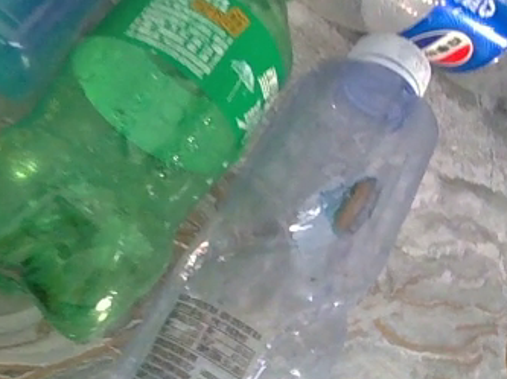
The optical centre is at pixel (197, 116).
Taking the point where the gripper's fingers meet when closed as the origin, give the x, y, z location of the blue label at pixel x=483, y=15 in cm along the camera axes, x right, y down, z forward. (10.9, -7.4, 13.6)
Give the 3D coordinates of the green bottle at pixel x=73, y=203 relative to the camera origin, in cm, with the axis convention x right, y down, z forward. (-3.0, 2.1, 14.6)
